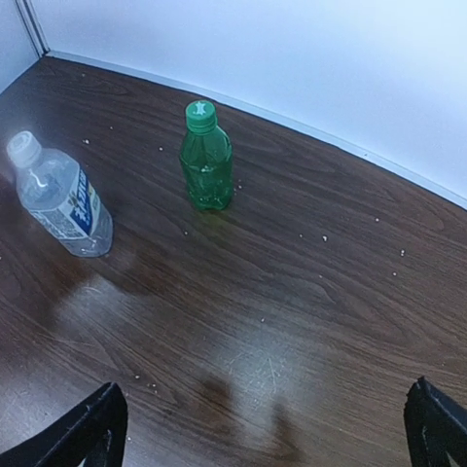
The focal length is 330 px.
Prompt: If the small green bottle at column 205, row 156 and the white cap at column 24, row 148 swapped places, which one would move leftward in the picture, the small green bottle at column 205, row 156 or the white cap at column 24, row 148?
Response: the small green bottle

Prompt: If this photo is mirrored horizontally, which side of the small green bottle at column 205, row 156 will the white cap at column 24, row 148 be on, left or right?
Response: right

